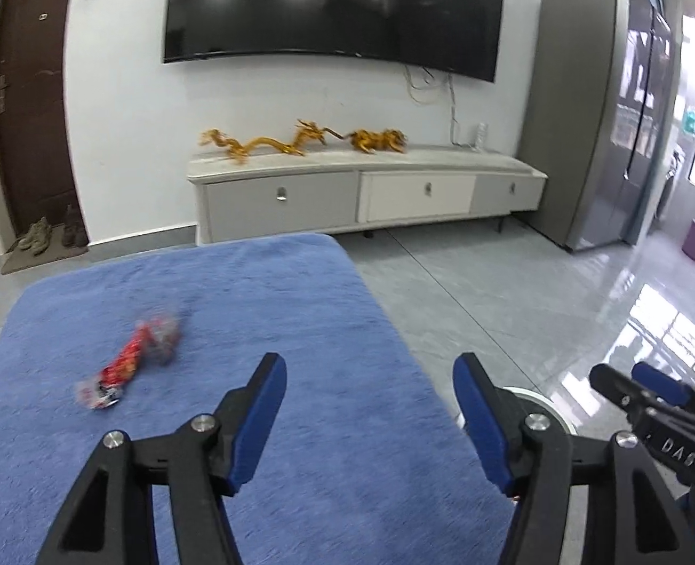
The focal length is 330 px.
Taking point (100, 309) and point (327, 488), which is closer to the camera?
point (327, 488)

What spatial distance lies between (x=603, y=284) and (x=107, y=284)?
6.600 feet

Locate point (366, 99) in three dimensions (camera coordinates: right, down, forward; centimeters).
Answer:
(7.4, -82.8, 132.1)

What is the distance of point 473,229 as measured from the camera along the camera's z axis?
173.1cm

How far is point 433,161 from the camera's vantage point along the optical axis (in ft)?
4.40

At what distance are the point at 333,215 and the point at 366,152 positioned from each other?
31.0cm

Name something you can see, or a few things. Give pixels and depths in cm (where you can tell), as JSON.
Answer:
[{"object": "blue cloth-covered table", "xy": [279, 296], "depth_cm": 40.9}, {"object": "brown door", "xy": [34, 94]}, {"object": "grey fridge", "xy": [589, 115], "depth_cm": 122.8}, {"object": "pale TV cabinet", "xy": [365, 195], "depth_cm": 129.0}]

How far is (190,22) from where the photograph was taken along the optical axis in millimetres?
807

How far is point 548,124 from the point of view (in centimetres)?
150.7

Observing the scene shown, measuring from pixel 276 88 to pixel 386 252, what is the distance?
0.87 meters

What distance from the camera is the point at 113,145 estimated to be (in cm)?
101.6

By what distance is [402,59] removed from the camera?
46.90 inches

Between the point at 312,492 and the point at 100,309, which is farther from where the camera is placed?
the point at 100,309

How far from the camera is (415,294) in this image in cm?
122.5

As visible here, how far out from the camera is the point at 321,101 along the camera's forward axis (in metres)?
1.26

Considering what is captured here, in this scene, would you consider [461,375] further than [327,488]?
No

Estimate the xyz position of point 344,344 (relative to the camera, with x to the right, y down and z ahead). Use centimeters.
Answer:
(-0.3, 6.8, 35.2)

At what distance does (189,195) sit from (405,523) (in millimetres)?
1428
